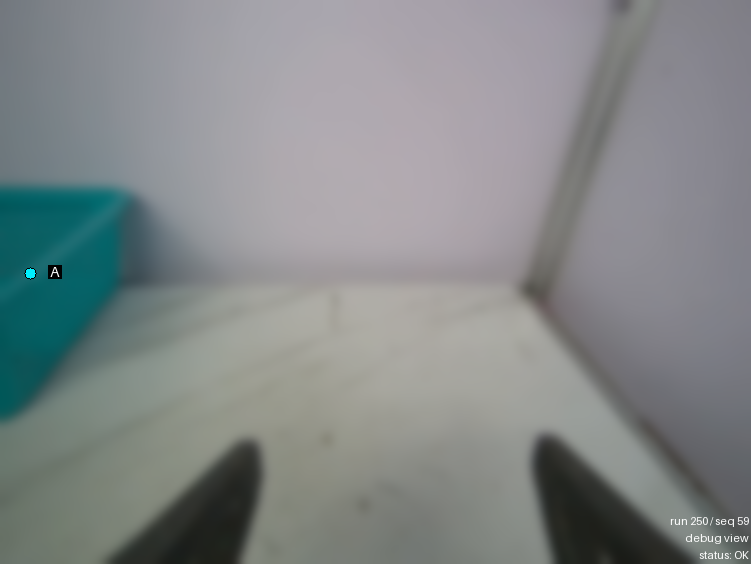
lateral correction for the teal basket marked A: 10.2 in to the left.
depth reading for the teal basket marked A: 8.9 in.
